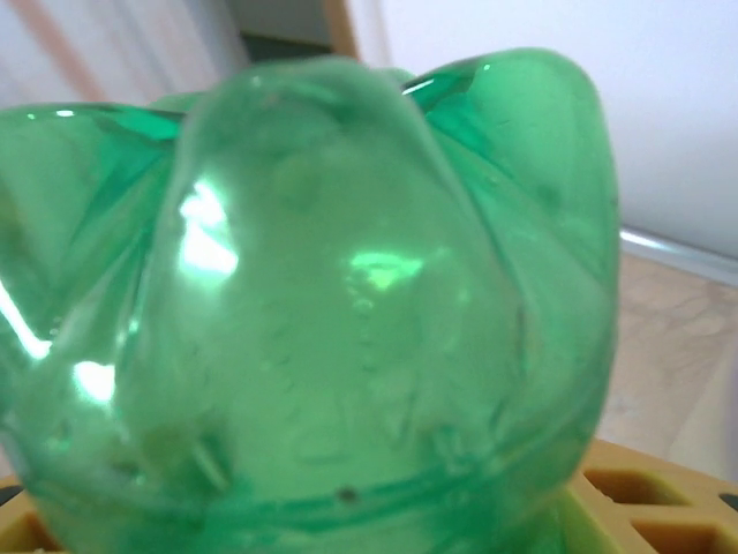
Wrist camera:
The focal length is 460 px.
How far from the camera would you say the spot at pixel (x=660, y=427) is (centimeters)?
The distance between the lens and the spot at pixel (x=660, y=427) is 43 cm.
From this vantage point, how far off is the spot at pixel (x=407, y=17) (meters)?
The distance between the lens and the spot at pixel (x=407, y=17) is 0.65 m.
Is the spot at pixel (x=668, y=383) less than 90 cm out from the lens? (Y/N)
Y
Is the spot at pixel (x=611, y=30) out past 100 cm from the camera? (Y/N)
N
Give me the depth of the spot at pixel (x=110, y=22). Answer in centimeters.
The estimated depth of the spot at pixel (x=110, y=22) from the camera is 67 cm.
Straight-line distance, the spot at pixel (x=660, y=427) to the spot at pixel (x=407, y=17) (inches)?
As the crow flies, the spot at pixel (x=660, y=427) to the spot at pixel (x=407, y=17) is 24 in.
